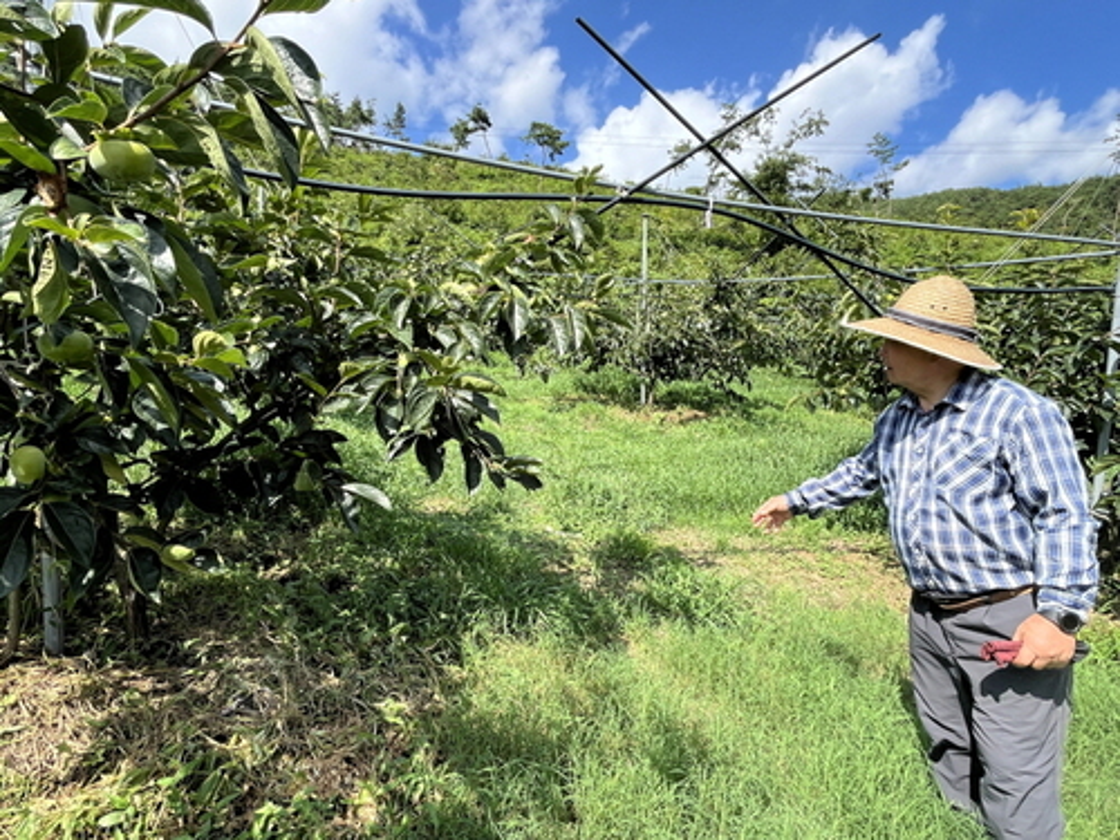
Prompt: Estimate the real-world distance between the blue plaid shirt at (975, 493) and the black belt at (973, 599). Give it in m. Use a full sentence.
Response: The estimated distance from the black belt at (973, 599) to the blue plaid shirt at (975, 493) is 0.278 metres.

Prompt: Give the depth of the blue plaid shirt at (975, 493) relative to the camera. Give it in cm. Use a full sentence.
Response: The distance between the lens and the blue plaid shirt at (975, 493) is 193.4 centimetres.

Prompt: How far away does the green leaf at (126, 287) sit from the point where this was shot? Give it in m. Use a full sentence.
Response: Measured from the camera, the green leaf at (126, 287) is 1.085 metres away.

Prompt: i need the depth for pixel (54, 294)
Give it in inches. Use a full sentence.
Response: From the lens, pixel (54, 294) is about 41.6 inches away.

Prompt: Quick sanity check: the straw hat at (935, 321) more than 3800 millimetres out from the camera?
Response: no

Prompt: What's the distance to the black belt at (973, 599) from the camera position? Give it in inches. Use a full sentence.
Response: The black belt at (973, 599) is at a depth of 78.8 inches.

